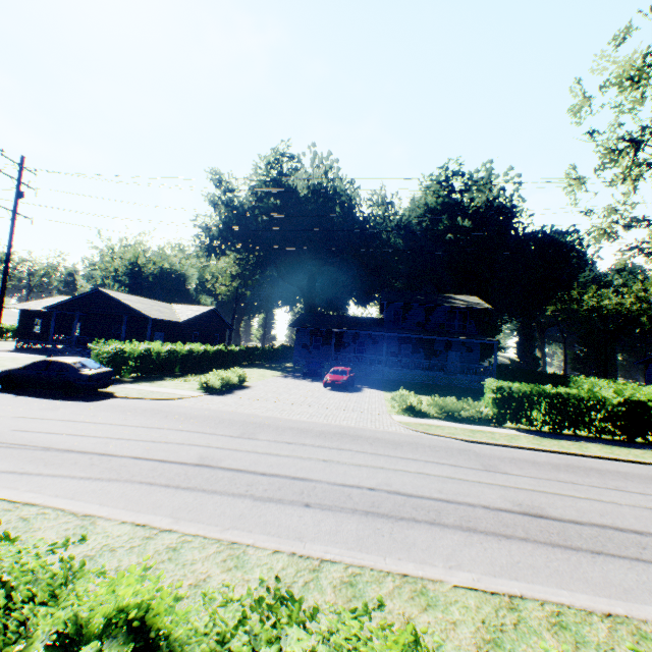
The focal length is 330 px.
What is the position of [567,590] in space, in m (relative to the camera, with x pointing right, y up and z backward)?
(3.67, -4.01, -4.95)

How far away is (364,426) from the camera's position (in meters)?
14.0

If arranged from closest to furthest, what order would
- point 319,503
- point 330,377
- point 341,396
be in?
1. point 319,503
2. point 341,396
3. point 330,377

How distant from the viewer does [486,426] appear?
1602 cm

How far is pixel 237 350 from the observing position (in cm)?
3888

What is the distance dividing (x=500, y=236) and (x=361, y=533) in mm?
59472

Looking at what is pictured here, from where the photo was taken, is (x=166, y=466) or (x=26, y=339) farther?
(x=26, y=339)

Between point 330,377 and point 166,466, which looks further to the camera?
point 330,377

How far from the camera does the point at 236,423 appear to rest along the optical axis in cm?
1278

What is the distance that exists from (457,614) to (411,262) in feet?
192

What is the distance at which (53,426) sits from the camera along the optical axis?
1048 centimetres

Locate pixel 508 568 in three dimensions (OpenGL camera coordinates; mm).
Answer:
(2993, -3977, -5336)

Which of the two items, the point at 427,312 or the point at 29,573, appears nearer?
the point at 29,573

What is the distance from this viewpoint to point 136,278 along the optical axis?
202 ft

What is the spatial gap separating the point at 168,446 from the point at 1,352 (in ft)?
109

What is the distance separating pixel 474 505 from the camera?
7.48 meters

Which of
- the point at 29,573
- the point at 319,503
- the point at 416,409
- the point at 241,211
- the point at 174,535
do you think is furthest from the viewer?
the point at 241,211

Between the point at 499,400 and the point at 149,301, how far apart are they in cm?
3399

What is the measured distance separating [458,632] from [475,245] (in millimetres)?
54543

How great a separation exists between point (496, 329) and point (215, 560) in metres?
54.2

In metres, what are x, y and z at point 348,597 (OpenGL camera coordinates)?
(0.30, -3.56, -4.27)

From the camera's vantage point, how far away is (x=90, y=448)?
29.1 ft

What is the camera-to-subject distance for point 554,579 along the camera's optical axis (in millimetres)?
5180
